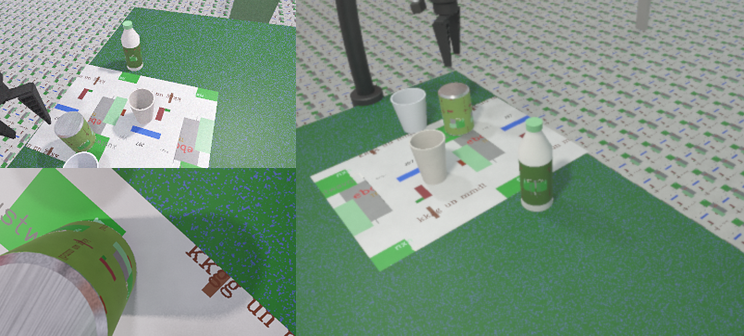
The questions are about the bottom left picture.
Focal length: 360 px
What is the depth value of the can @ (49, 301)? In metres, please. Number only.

0.170

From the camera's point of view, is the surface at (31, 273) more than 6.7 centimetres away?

Yep

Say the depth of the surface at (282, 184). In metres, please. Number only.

0.253

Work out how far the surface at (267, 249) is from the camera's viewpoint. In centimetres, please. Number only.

26.4

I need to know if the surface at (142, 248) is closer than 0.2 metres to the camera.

Nope

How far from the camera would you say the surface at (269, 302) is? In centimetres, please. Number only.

27.3

